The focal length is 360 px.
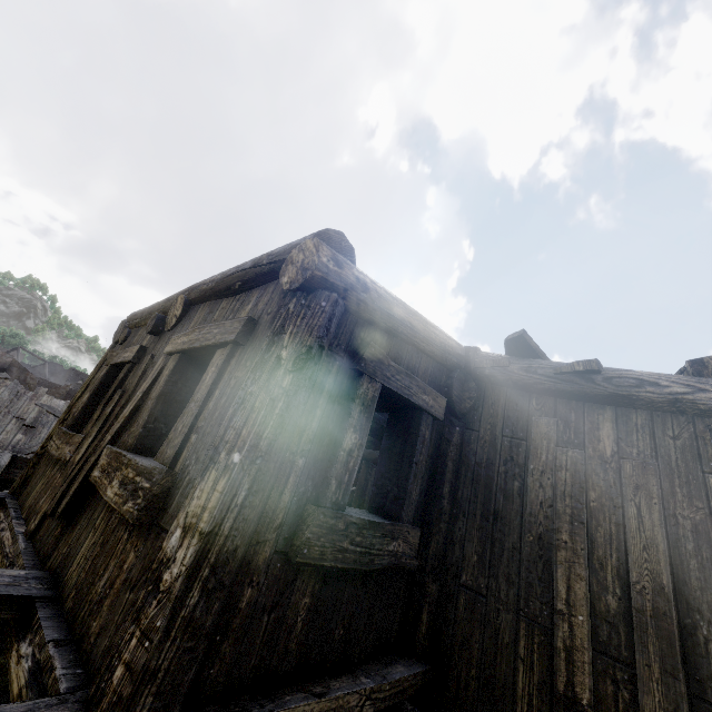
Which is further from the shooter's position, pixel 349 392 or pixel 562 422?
pixel 562 422

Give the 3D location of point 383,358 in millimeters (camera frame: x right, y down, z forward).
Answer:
(215, 22, 2809)

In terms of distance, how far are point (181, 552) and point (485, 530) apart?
8.13 feet

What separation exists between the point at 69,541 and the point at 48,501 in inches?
40.1

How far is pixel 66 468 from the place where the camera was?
3.57 metres

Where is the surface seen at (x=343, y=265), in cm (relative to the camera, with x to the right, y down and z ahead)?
(-9, -66, 258)

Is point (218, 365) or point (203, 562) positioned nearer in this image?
point (203, 562)

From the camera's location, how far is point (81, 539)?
2.60m

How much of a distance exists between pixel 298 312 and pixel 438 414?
181 centimetres

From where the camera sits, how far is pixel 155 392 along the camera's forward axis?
10.3ft

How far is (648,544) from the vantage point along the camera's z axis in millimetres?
2422

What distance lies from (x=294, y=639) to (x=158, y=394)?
2.13m

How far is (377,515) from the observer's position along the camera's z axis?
117 inches

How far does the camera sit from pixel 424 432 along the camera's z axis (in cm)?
328

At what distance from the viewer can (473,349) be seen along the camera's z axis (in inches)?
160

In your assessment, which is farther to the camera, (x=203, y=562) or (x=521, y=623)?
(x=521, y=623)

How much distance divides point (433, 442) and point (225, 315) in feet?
7.61

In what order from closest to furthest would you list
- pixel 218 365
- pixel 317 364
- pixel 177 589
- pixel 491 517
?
pixel 177 589 → pixel 317 364 → pixel 218 365 → pixel 491 517

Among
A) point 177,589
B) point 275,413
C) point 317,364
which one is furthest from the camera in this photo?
point 317,364

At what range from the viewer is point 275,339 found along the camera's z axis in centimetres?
226

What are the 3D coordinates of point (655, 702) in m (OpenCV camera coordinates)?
(1.70, 1.97, 2.02)

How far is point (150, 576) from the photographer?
1.70 m

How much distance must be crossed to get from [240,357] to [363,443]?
1.07m
